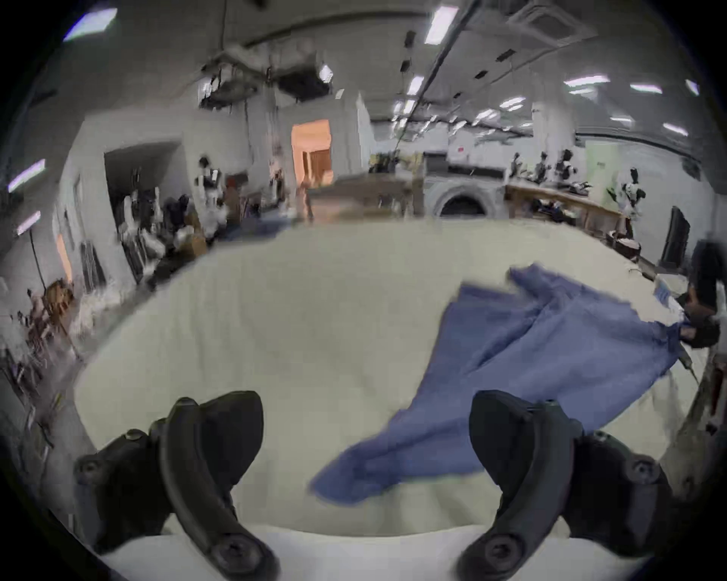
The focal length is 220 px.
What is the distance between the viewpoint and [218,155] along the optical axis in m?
3.665

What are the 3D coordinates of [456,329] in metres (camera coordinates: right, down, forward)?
(0.136, 0.056, 0.297)

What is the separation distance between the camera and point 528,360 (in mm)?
219

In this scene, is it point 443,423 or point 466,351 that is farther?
point 466,351

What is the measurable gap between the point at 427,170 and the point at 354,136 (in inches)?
203.67

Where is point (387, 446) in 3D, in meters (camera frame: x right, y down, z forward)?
(0.023, 0.153, 0.175)

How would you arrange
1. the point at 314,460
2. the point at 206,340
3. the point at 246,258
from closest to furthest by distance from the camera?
the point at 314,460
the point at 206,340
the point at 246,258

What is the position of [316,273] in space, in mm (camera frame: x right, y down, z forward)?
(-115, -44, 518)

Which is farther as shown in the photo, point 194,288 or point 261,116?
point 261,116

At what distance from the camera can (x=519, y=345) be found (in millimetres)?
239

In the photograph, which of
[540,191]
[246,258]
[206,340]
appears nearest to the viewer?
[206,340]

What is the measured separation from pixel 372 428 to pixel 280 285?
0.379m

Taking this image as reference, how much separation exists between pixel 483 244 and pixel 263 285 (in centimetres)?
66.4

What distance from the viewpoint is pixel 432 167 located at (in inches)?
45.86

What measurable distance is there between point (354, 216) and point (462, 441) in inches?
70.92

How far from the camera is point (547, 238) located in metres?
0.666

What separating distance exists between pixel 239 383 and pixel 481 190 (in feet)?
5.101

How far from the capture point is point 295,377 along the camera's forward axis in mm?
265

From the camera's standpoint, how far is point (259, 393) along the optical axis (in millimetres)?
241

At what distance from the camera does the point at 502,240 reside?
0.657 m

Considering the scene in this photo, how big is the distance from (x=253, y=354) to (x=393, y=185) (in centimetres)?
135.8

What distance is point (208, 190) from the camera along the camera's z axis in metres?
2.604
